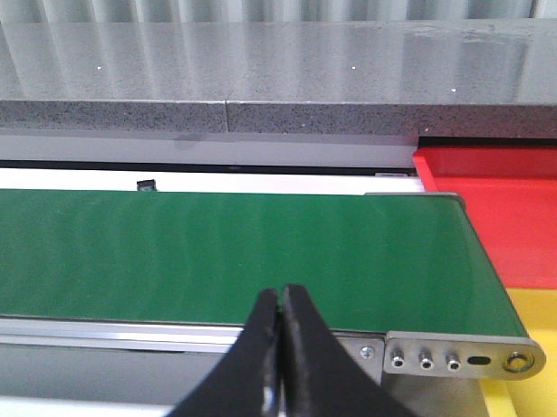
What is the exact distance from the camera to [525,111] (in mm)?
468

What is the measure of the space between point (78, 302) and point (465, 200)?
395 millimetres

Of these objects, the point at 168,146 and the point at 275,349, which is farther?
the point at 168,146

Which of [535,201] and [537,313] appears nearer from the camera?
[537,313]

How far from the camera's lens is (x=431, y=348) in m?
0.235

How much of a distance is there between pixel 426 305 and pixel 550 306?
5.03 inches

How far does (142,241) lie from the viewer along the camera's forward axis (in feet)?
1.051

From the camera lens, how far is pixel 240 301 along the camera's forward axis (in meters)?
0.265

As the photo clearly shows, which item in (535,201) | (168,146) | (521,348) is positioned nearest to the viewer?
(521,348)

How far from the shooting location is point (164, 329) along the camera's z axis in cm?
25.2

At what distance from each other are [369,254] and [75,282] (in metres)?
0.190

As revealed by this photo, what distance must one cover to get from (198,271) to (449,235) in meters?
0.176

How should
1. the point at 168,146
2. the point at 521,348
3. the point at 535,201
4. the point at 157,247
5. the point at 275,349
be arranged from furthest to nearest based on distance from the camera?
the point at 168,146 → the point at 535,201 → the point at 157,247 → the point at 521,348 → the point at 275,349

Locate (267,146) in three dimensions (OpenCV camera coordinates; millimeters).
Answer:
(-14, -77, 554)

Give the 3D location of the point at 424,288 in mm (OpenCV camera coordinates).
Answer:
(87, 48, 270)

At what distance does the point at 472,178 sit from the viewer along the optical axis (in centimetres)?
52.3

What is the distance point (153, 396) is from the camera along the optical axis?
28.4 centimetres

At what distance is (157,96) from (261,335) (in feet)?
1.628

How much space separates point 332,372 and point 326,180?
0.474 m

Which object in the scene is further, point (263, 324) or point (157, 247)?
point (157, 247)

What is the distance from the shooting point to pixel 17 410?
0.944ft

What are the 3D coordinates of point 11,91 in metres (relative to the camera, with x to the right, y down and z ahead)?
(-0.342, -0.150, 0.573)

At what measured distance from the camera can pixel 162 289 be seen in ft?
0.904
